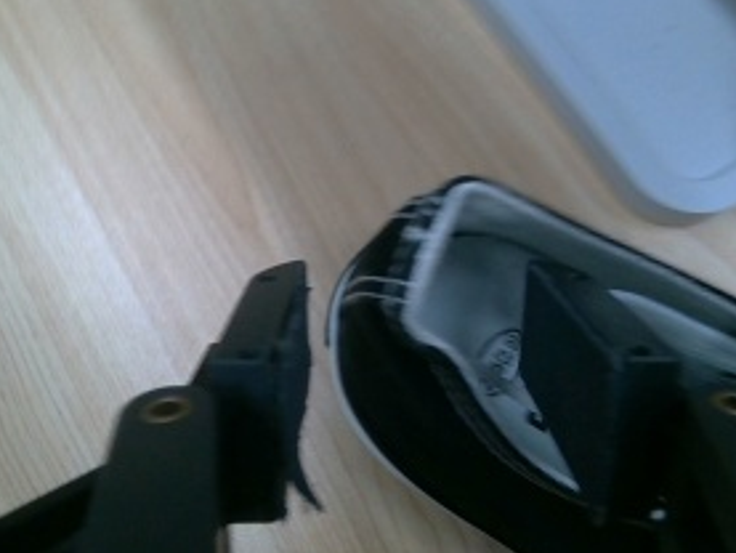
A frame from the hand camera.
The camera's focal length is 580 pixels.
**Question:** Has the point at (176, 14) got more than 30 cm of space between it and the camera? Answer yes or no.
**Answer:** No

**Question:** camera to the point at (282, 533) distance pls
**Answer:** That's 15.7 cm.

**Question:** Please compute the straight-line distance between the point at (139, 283) and the point at (282, 533).
**Answer:** My estimate is 8.1 cm.

**Question:** depth from camera for the point at (139, 283)
**Answer:** 16.9 cm.

**Question:** the depth at the point at (665, 150)?
**Answer:** Close to 16.2 cm.

**Question:** How far into the scene is the point at (506, 97), counting from the camera?
**Answer:** 17.6 cm, roughly.

